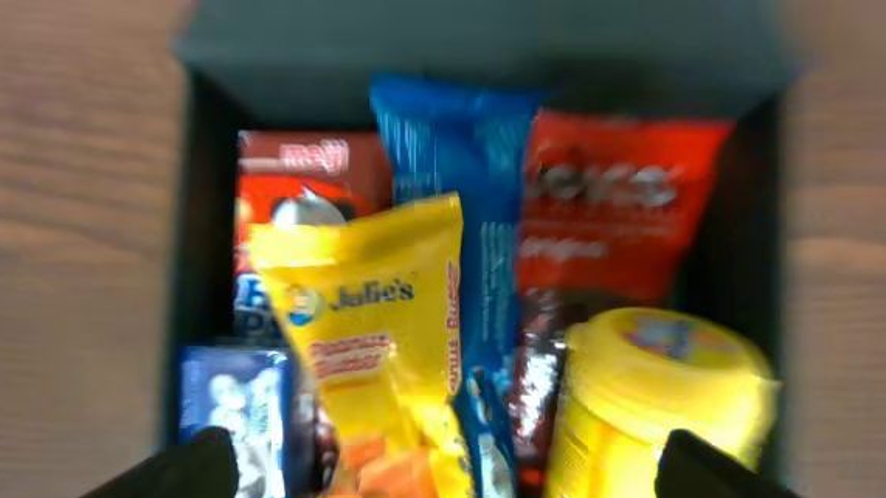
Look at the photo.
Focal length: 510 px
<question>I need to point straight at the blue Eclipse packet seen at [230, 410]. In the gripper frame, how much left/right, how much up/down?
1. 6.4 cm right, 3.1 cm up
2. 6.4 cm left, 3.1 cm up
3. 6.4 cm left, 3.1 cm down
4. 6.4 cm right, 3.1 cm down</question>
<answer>3.</answer>
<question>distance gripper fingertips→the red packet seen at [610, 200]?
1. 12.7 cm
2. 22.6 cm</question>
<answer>1.</answer>
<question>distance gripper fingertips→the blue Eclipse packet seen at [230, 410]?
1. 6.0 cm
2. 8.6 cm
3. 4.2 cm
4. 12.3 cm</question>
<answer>2.</answer>
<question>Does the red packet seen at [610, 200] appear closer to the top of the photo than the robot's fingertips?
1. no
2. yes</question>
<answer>2.</answer>
